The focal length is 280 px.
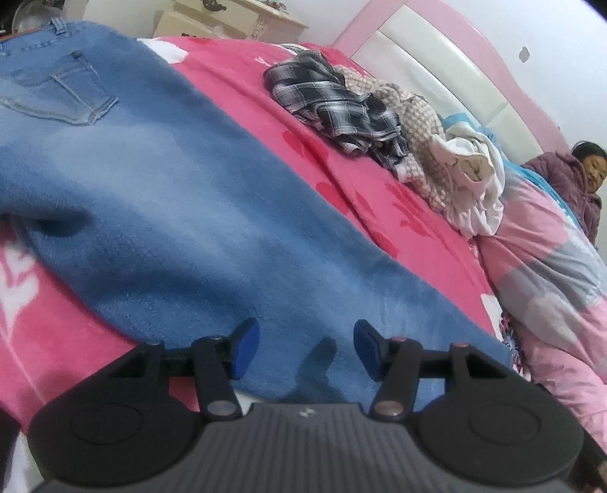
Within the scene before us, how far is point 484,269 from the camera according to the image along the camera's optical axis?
0.52 meters

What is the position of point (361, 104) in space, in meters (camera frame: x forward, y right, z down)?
(0.401, 0.089, -0.248)

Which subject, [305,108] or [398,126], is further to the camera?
[398,126]

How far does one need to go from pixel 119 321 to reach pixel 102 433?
86 mm

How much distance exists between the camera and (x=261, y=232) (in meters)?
0.20

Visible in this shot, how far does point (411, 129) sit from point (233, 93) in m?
0.34

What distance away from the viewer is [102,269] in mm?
105

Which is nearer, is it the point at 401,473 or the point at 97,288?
the point at 401,473

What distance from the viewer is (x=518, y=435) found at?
0.133 ft

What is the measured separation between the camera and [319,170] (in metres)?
0.33

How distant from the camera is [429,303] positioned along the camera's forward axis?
26.4 centimetres

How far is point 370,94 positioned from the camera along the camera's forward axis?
40.6cm

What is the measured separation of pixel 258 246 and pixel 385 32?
1.31 m

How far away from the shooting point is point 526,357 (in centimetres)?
40.1

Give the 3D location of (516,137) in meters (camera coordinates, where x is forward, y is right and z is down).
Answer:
(0.955, 0.974, -0.559)

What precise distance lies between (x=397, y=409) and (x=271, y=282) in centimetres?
12.6

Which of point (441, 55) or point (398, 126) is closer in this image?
point (398, 126)

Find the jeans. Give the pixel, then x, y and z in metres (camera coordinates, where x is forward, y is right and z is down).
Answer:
[190,212], at (0.159, -0.070, -0.027)

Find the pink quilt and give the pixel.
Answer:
(550,273)
